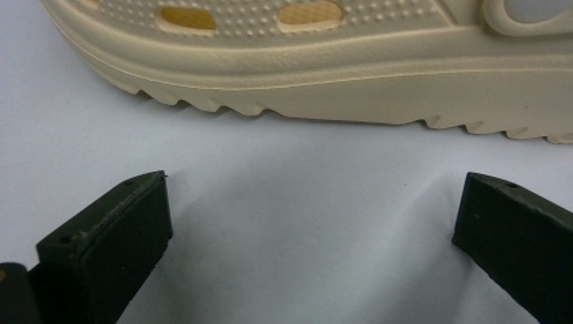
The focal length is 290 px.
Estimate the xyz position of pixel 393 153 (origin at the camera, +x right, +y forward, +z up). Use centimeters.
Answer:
(4.4, 12.0, 0.4)

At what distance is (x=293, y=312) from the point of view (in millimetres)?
97

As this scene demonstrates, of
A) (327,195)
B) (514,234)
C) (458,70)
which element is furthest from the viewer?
(327,195)

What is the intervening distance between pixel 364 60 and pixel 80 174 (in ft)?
0.380

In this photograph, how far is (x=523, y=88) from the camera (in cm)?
9.6

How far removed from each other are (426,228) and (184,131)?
0.336 ft

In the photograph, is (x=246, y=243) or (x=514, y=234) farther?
(x=246, y=243)

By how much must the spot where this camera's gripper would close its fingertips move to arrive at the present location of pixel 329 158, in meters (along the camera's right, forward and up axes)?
(0.008, 0.006, 0.009)

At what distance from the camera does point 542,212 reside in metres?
0.064

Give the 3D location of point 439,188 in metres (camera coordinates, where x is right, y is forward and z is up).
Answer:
(0.060, 0.114, -0.010)

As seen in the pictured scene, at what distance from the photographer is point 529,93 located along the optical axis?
0.097m

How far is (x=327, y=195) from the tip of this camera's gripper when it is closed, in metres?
0.008

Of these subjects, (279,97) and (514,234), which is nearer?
(514,234)

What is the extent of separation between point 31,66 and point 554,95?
21.1 cm

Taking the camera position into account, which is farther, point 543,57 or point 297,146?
point 297,146

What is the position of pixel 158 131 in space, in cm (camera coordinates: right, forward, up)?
(-5.4, 12.3, 1.3)

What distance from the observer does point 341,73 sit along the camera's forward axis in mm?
98

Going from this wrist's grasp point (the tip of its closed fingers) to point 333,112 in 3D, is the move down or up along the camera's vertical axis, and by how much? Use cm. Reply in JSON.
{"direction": "up", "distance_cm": 2.7}

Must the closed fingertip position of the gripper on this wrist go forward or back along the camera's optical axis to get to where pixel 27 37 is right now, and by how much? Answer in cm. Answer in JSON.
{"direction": "forward", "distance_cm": 2.9}

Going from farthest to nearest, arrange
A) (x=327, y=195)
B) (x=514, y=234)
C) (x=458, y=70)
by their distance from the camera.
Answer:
(x=327, y=195)
(x=458, y=70)
(x=514, y=234)

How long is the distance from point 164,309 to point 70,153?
7.4cm

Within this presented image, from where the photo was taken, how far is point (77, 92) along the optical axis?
13.0 centimetres

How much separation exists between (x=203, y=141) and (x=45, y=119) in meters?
0.070

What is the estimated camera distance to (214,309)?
0.098 m

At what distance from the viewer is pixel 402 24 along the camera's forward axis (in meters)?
0.083

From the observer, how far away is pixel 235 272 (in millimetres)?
100

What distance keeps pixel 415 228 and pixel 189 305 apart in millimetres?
84
